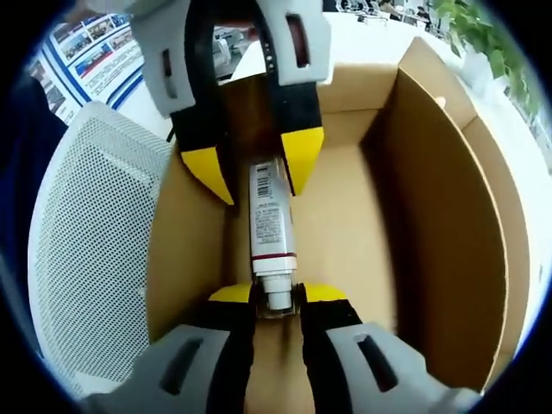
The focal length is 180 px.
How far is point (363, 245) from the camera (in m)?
0.126
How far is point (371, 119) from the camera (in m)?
0.130
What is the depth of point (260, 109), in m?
0.124
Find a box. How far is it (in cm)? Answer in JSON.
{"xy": [409, 219], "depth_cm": 11.2}
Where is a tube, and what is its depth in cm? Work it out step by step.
Pixel: (272, 241)
Edge pixels: (251, 237), (292, 233)
Size in pixels = √((292 - 251)² + (237 - 233)²) = 41 px
True size ≈ 2.8 cm
Depth = focal length × true size / size in pixels = 180 × 2.8 / 41 = 12.3 cm
